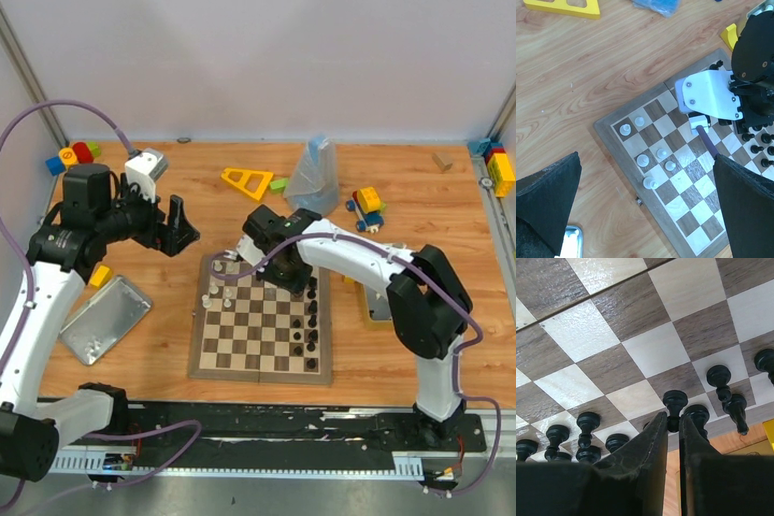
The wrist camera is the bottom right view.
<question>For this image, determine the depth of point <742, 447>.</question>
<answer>I'd estimate 25.6 centimeters.</answer>
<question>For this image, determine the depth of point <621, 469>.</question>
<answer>I'd estimate 7.1 centimeters.</answer>
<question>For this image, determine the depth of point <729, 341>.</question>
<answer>I'd estimate 13.8 centimeters.</answer>
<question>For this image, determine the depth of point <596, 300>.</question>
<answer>I'd estimate 12.4 centimeters.</answer>
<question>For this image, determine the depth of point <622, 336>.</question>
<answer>I'd estimate 13.7 centimeters.</answer>
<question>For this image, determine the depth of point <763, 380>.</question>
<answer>I'd estimate 15.8 centimeters.</answer>
